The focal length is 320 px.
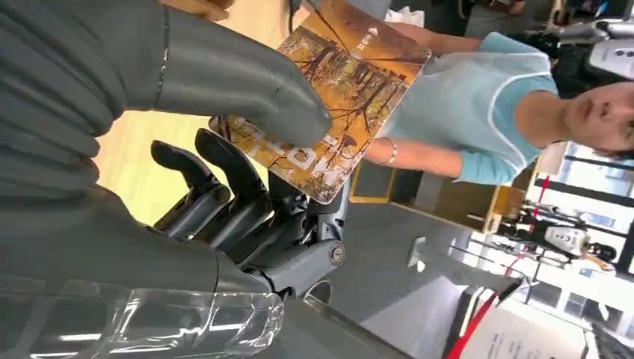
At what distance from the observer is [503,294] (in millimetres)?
2847

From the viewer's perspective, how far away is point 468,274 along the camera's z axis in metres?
3.125

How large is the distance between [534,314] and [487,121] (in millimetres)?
6637

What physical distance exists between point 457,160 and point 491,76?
241mm

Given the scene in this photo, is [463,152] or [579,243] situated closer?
[463,152]

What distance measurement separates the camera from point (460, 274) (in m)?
3.161

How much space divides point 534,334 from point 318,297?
5668mm

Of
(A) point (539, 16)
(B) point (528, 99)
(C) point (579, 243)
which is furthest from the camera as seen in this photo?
(C) point (579, 243)

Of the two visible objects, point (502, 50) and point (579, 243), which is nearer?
point (502, 50)

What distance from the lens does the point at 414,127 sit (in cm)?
100.4

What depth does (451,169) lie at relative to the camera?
872 millimetres

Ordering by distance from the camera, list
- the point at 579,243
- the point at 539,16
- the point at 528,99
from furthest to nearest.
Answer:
the point at 579,243 → the point at 539,16 → the point at 528,99

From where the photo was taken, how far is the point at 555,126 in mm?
788

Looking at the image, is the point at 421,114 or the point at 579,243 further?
the point at 579,243

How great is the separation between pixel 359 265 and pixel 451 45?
1954 mm

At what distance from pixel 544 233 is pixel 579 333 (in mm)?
3333

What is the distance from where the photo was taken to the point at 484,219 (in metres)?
2.293

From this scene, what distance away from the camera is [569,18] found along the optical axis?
2363 millimetres

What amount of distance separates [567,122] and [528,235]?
3.607m

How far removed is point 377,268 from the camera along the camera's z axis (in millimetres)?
2912

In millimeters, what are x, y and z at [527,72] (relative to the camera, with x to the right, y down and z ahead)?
(550, -286, 837)

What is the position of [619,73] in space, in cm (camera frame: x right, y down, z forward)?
(143.8, -51.7, 152.6)

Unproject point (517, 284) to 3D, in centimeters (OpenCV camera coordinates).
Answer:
(176.2, 90.1, 281.7)
